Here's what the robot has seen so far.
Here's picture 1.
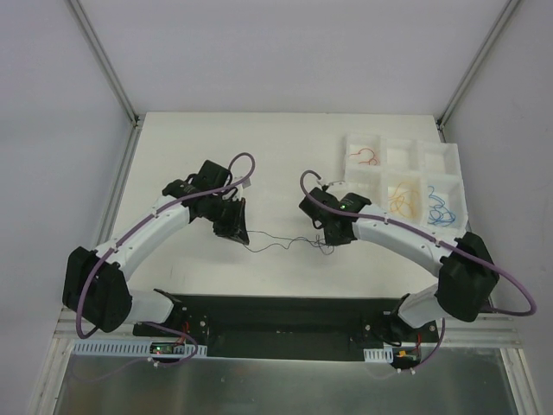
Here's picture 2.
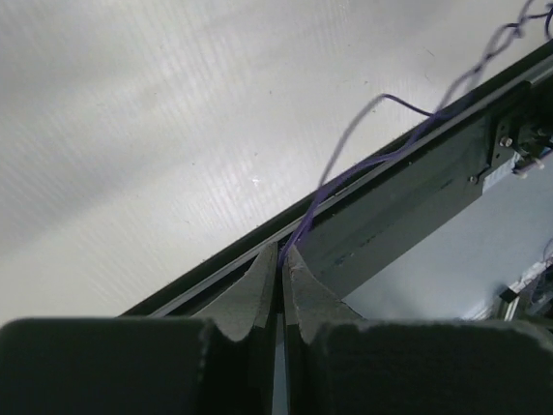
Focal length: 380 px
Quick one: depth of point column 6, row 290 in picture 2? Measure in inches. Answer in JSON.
{"estimate_in": 8.9}

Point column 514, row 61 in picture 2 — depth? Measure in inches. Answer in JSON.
{"estimate_in": 14.8}

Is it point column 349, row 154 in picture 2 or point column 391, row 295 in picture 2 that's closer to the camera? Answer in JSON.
{"estimate": "point column 349, row 154 in picture 2"}

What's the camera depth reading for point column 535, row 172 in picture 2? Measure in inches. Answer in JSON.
{"estimate_in": 21.2}

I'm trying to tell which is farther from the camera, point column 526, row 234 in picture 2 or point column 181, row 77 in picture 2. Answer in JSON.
{"estimate": "point column 526, row 234 in picture 2"}

